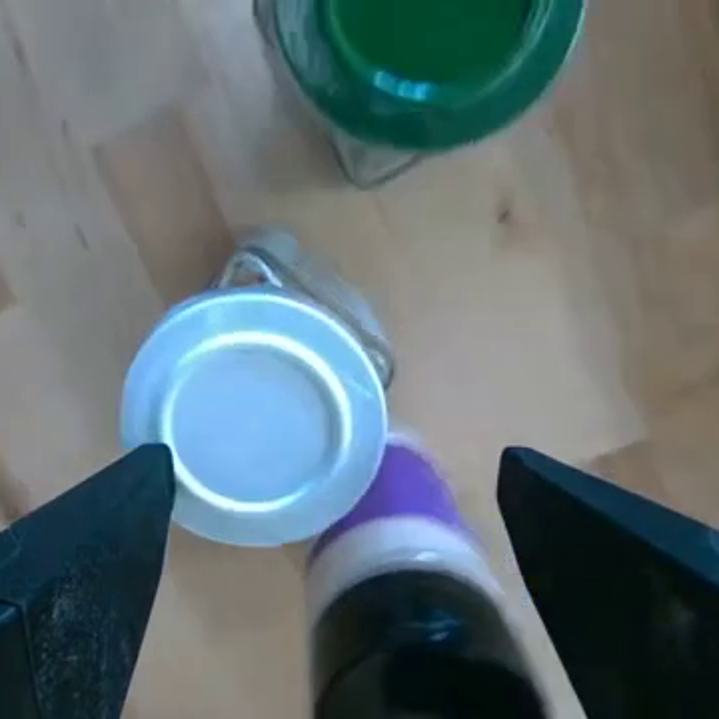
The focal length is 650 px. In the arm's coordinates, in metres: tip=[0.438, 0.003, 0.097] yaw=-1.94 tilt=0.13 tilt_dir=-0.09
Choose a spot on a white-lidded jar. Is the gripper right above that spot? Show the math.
White-lidded jar: pixel (256, 418)
Going straight down, the gripper lands at: (339, 471)
Offset right in the picture ≈ -0.014 m
Offset up in the picture ≈ 0.009 m
Picture right, in the arm's axes = (cos(yaw), sin(yaw)) = (cos(-1.94), sin(-1.94)) = (-0.361, -0.933)
Picture up, in the arm's axes = (-sin(yaw), cos(yaw)) = (0.933, -0.361)
Move = offset right * picture right + offset up * picture up = -0.014 * (-0.361, -0.933) + 0.009 * (0.933, -0.361) = (0.013, 0.010) m
Target = tip + move = (0.438, 0.003) + (0.013, 0.010) = (0.451, 0.013) m
Distance to move = sqrt(0.013^2 + 0.010^2) = 0.016 m
Lined up (within 0.02 m)? 0.016 < 0.02, so yes
